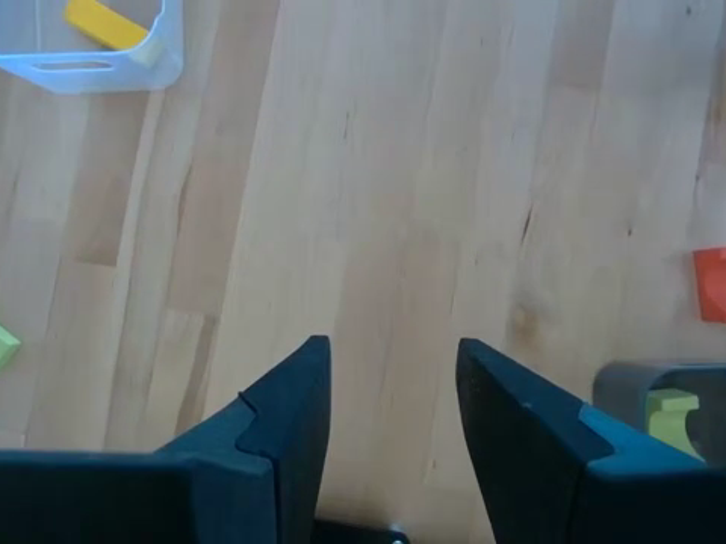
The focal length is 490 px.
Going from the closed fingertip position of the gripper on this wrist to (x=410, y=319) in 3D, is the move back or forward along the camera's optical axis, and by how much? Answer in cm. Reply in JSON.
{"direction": "forward", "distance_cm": 29.8}

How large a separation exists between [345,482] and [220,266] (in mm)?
206

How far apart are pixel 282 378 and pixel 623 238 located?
413 mm

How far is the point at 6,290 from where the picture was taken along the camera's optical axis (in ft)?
1.290

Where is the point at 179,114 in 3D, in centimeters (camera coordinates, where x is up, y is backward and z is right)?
(13.3, -40.7, -15.4)

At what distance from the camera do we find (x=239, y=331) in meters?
0.401

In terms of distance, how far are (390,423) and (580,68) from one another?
342 millimetres

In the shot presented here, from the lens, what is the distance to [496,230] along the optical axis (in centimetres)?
41.4

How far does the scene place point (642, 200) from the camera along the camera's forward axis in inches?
16.56

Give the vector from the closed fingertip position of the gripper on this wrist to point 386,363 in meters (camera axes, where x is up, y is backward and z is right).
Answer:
(-0.055, -0.295, 0.012)

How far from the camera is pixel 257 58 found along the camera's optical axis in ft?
1.351

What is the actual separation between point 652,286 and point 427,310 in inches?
7.59

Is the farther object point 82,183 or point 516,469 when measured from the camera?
point 82,183

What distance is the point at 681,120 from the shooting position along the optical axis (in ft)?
1.397

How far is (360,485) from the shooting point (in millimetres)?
400

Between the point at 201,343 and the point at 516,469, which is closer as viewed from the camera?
the point at 516,469

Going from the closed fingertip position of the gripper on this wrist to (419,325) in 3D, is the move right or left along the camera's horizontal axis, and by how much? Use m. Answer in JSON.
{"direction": "right", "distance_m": 0.039}

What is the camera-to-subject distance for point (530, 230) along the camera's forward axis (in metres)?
0.415

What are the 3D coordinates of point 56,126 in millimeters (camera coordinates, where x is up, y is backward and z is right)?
(122, -402, -257)

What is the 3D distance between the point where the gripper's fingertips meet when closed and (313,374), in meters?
0.030

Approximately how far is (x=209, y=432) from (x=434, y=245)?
360mm

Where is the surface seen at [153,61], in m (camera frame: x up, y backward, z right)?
(0.163, -0.374, -0.162)

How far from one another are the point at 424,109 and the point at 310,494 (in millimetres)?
381

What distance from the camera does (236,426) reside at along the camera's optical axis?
65mm
